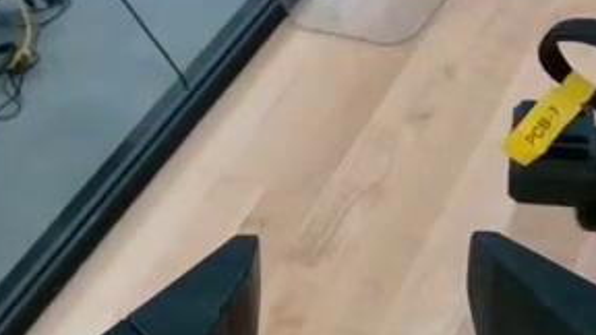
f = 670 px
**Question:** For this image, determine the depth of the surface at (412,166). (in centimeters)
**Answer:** 49.6

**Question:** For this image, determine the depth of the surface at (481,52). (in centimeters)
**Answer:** 55.0

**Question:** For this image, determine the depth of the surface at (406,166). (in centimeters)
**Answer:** 49.7

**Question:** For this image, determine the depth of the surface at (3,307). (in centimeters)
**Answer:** 51.9

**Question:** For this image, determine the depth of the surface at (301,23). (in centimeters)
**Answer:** 65.5

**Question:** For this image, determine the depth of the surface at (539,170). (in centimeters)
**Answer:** 25.7

